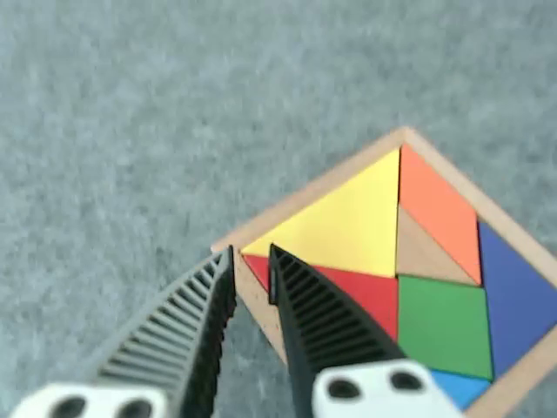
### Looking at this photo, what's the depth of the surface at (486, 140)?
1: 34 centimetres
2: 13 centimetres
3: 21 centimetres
3

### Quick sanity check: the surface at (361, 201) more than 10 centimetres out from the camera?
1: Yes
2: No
1

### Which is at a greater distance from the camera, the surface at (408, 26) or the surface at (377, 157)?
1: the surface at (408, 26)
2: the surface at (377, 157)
1

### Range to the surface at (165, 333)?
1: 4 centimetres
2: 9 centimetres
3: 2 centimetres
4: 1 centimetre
2

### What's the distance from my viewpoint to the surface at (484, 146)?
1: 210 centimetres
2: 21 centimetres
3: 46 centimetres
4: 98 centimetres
2

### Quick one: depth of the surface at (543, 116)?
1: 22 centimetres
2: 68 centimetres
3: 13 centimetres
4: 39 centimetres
1

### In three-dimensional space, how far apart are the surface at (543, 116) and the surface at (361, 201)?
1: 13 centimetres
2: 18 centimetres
1

